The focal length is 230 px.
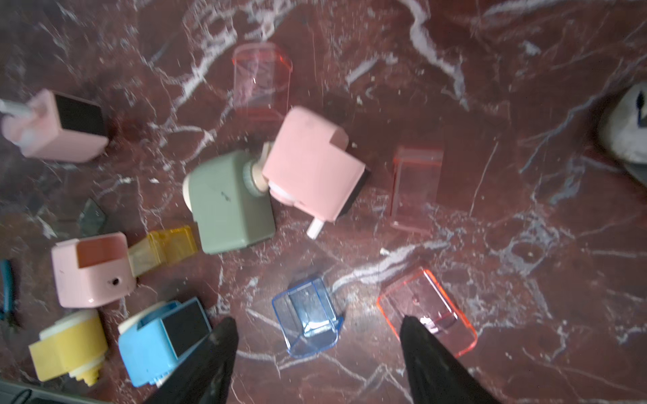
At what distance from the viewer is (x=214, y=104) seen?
0.27m

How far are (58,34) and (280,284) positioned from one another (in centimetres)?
49.9

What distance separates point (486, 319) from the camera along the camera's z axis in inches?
7.67

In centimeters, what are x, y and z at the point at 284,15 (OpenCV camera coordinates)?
(-3.5, -18.2, 24.2)

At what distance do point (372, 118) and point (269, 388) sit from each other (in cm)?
29.8

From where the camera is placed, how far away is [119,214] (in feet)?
1.06

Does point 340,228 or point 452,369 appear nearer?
point 452,369

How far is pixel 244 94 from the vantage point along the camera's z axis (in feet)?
0.75

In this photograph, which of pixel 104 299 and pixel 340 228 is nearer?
pixel 340 228

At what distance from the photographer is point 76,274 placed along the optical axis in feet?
0.88

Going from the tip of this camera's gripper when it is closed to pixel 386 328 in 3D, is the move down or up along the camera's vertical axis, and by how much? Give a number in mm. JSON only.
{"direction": "down", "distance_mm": 67}

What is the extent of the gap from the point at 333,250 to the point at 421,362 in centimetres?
15.7

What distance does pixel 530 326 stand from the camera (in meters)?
0.19

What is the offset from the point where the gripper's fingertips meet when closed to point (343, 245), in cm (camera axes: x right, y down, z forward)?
(2.5, -0.6, 13.5)

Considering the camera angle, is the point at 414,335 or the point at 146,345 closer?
the point at 414,335

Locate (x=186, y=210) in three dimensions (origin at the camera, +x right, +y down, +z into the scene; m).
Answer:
(-0.167, 0.013, 0.289)

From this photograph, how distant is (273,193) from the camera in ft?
0.68

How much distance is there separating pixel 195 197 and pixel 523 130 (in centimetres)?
28.7

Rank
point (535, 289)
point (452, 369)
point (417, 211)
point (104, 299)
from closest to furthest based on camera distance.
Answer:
point (452, 369)
point (417, 211)
point (535, 289)
point (104, 299)

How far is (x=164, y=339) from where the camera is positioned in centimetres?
22.9

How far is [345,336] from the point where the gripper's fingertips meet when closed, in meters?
0.16

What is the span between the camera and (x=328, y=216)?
179mm

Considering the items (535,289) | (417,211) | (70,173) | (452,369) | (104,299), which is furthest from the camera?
(70,173)

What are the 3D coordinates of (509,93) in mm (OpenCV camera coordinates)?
(157, -81, 186)

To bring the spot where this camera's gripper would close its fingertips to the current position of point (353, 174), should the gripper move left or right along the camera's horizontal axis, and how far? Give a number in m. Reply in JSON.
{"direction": "right", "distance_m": 0.026}

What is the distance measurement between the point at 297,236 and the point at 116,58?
1.144 ft

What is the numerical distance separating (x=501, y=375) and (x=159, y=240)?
346 mm
